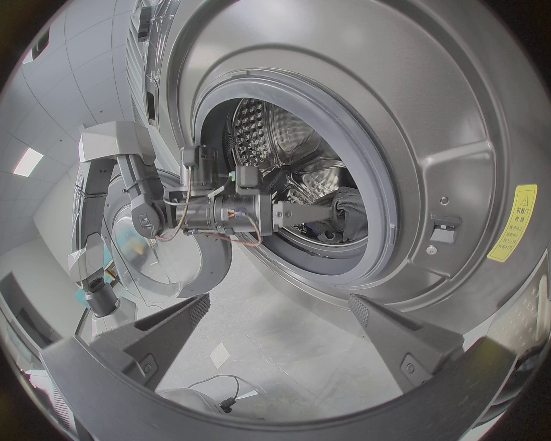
(1) How far is pixel x=300, y=109 from me, looking through this camera in m? Answer in JSON.
Solution: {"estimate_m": 0.081}
(2) Please tell me the depth of the clothes near x=350, y=215 as seen from the camera. (in m) Answer in JSON.
Solution: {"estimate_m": 0.275}
(3) Checking: how far is pixel x=221, y=266 from my camera right now in m? Answer in JSON.
Solution: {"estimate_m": 0.420}
(4) What's the depth to pixel x=377, y=245 in m? Answer in JSON.
Solution: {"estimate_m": 0.112}
(5) Of the two, pixel x=186, y=230 and pixel x=252, y=91, which one is farther back? Answer in JSON.
Solution: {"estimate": "pixel x=186, y=230"}
(6) Camera distance of pixel x=240, y=263 in m? Answer in JSON.
Solution: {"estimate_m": 0.905}
(7) From this vantage point, how far off is pixel x=211, y=254 in m? Answer in JSON.
Solution: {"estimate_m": 0.393}
